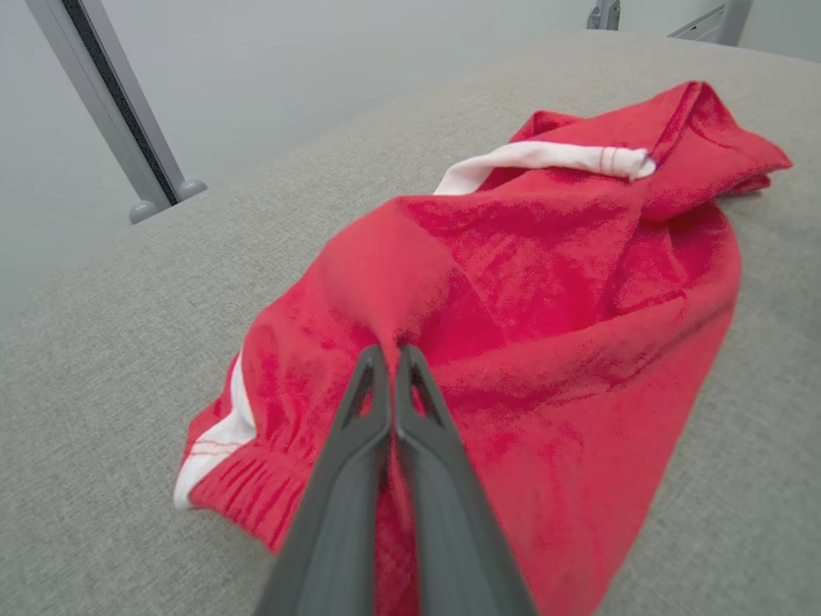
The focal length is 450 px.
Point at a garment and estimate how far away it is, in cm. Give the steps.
Pixel: (555, 278)
Opposite edges: (326, 245), (691, 405)
Size in pixels = √((691 − 326)² + (405 − 245)²) = 399 px
True size ≈ 14.6 cm
Distance from the camera = focal length × true size ÷ size in pixels = 450 × 14.6 ÷ 399 = 16.5 cm
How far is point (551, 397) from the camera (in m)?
0.148
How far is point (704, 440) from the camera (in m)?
0.161
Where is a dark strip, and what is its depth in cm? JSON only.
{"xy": [73, 5], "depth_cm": 46.5}
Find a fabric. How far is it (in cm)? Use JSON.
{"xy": [0, 528], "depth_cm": 16.2}
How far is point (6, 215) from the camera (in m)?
0.512
